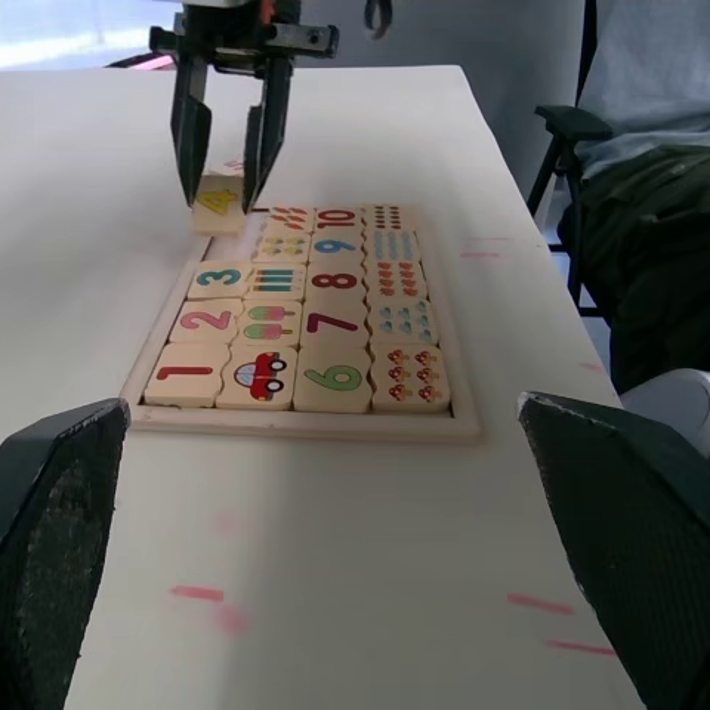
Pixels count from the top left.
### Check whether the number tile at x=332, y=373 measures more than 3 inches from side to side.
Nope.

### How far off is the number tile at x=332, y=373 from whoever took this picture, in inches?
Roughly 8.9 inches.

